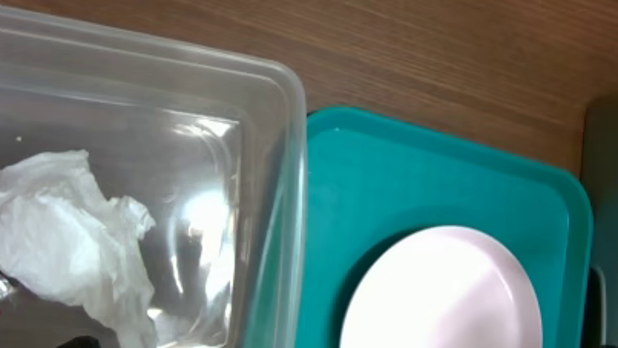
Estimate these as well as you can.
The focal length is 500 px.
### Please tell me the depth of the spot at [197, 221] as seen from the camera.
The estimated depth of the spot at [197, 221] from the camera is 0.348 m.

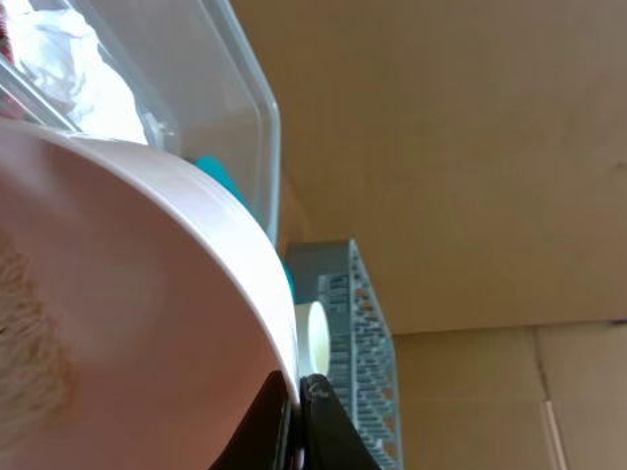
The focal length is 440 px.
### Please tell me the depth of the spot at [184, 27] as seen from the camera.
The estimated depth of the spot at [184, 27] from the camera is 0.300 m.

